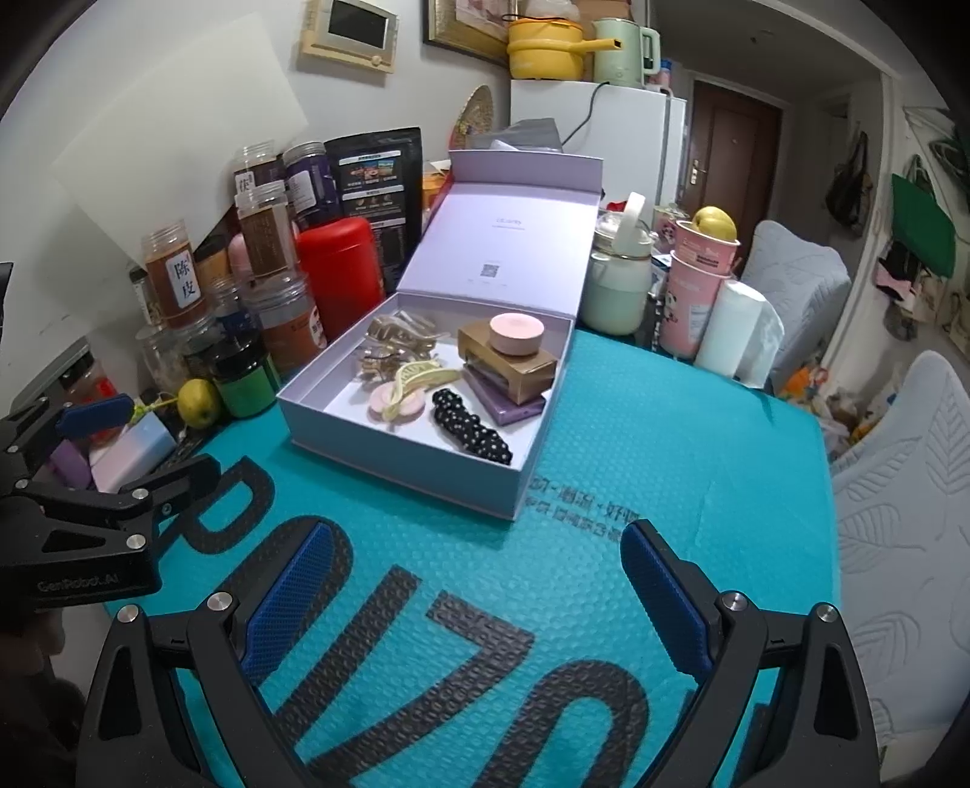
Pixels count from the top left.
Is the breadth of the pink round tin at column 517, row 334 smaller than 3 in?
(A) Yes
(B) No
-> (A) Yes
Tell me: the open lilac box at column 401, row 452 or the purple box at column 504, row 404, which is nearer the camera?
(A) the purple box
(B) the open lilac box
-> (B) the open lilac box
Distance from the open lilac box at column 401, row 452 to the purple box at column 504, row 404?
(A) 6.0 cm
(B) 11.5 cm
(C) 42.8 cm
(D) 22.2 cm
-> (B) 11.5 cm
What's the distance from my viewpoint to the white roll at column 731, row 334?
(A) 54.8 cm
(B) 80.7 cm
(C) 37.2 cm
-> (C) 37.2 cm
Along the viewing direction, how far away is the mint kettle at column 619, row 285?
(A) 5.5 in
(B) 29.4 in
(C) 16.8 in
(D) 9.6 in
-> (C) 16.8 in
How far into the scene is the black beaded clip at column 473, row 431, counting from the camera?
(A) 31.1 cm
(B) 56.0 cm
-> (A) 31.1 cm
